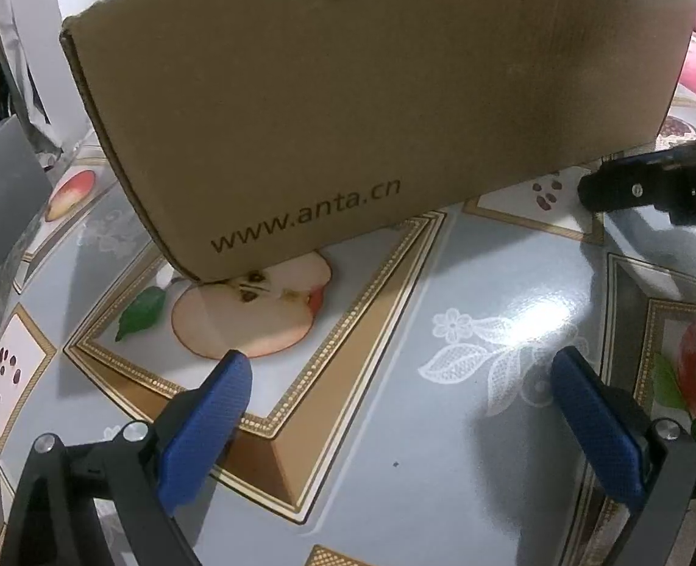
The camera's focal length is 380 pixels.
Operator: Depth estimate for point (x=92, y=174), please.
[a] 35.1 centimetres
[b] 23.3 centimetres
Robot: b
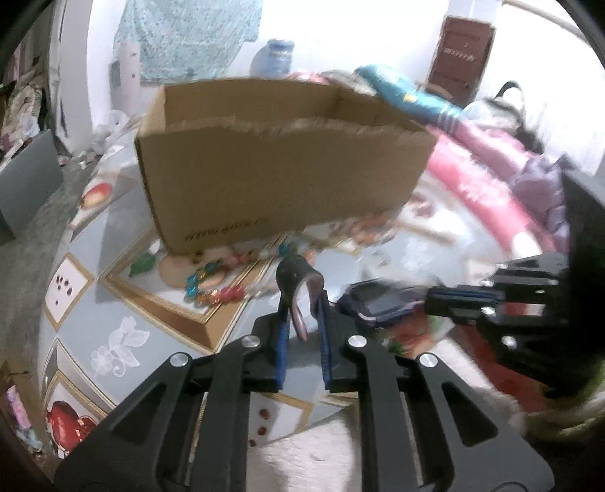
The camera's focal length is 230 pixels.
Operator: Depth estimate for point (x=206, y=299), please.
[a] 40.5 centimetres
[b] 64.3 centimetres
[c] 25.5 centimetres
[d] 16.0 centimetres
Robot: d
